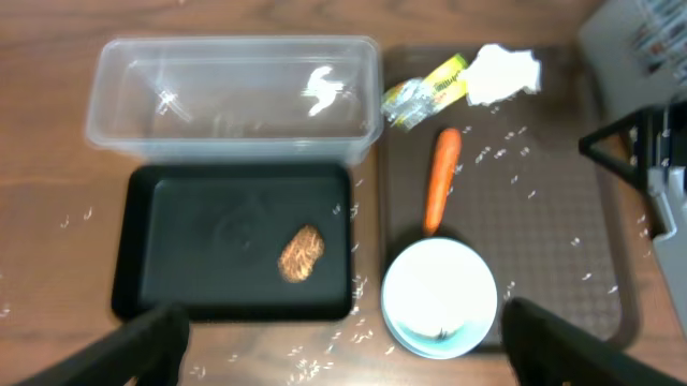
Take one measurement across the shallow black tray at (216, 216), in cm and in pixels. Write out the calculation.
True span ≈ 26.8 cm
Opposite edges: (120, 242), (349, 242)
Apparent span = 349 − 120 = 229 px
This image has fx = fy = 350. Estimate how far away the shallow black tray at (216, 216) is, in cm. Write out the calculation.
Distance = focal length × true span / apparent span = 350 × 26.8 / 229 = 41.0 cm
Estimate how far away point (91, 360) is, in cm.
6.1
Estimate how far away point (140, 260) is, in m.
0.423
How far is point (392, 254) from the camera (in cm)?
42.8
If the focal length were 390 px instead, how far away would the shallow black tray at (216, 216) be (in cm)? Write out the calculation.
Distance = focal length × true span / apparent span = 390 × 26.8 / 229 = 45.6 cm
